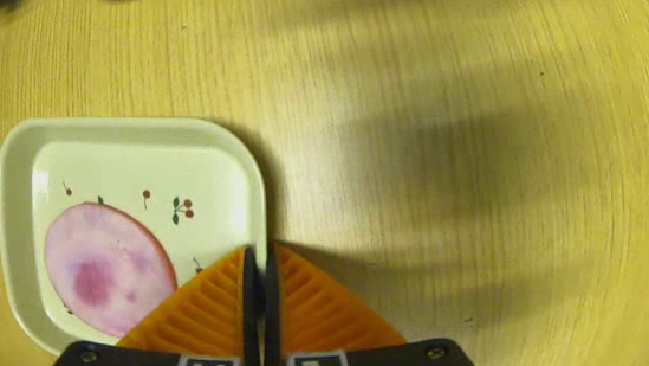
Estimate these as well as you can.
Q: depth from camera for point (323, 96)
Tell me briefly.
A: Somewhere near 144 millimetres.
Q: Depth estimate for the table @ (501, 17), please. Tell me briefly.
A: Approximately 132 millimetres.
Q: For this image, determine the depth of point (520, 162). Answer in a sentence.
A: It's 137 millimetres away.
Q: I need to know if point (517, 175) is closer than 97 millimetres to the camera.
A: Nope
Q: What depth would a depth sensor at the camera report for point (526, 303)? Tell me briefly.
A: Somewhere near 140 millimetres.
